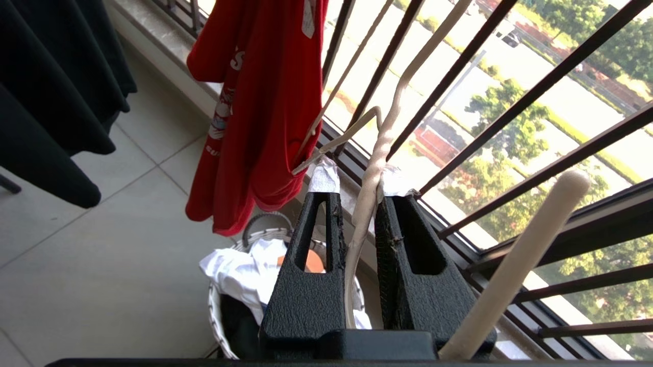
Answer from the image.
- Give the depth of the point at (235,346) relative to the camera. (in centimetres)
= 70.8
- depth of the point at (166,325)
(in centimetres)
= 100.1
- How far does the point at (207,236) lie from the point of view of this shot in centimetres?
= 115.0
